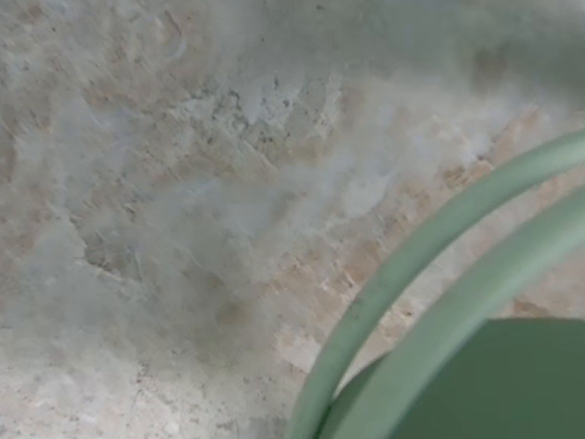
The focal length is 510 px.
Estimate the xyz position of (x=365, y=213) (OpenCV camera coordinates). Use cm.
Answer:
(1.9, -0.1, 13.7)

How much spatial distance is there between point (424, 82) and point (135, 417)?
0.366ft

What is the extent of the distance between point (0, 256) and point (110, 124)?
0.039m

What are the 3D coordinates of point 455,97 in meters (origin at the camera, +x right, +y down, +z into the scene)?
(0.045, -0.031, 0.142)

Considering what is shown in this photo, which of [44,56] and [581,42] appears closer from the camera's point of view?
[44,56]

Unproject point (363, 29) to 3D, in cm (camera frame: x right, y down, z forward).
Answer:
(1.9, -4.7, 13.8)

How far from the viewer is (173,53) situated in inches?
5.05

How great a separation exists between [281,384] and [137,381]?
0.037 meters

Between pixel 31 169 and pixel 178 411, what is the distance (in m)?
0.066

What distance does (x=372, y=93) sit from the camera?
0.452 ft

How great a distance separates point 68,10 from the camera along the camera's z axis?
0.406 feet

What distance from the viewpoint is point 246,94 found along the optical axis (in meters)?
0.132

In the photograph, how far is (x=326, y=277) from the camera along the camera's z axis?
13.5 centimetres

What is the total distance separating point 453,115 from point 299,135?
44 millimetres

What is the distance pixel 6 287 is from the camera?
4.74 inches

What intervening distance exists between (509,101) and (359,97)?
4.4 cm

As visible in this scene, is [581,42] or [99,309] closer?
[99,309]

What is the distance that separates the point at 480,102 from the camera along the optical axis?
0.144 m

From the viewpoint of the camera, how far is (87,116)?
0.408 feet

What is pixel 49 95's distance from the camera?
12.3 cm

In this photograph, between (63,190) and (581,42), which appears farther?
(581,42)
